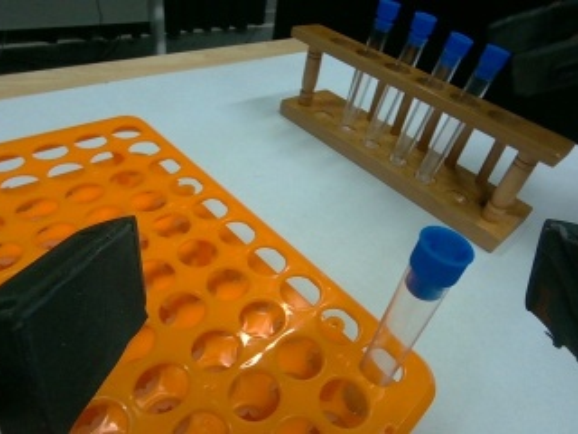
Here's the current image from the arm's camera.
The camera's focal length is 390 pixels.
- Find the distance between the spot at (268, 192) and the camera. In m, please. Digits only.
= 0.303
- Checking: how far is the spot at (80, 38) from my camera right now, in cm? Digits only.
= 197.7
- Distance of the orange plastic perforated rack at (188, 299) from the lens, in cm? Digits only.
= 16.4
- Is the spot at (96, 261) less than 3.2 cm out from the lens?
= Nope.
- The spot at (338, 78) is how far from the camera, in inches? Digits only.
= 19.8
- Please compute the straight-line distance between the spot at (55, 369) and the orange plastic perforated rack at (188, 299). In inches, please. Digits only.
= 4.2
